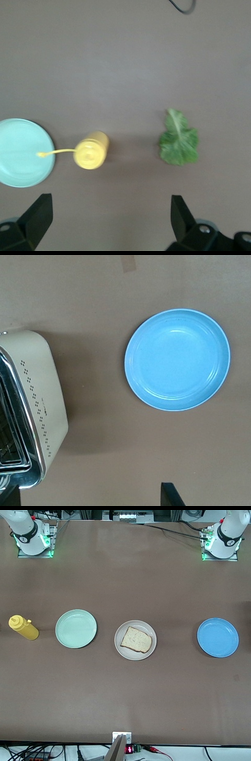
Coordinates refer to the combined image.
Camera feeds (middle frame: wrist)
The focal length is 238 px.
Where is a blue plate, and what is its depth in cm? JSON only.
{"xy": [178, 358], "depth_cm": 46.7}
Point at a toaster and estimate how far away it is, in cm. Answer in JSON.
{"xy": [40, 402], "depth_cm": 38.9}
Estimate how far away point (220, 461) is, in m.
0.548
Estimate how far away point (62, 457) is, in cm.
58.0
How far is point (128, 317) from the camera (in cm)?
45.6
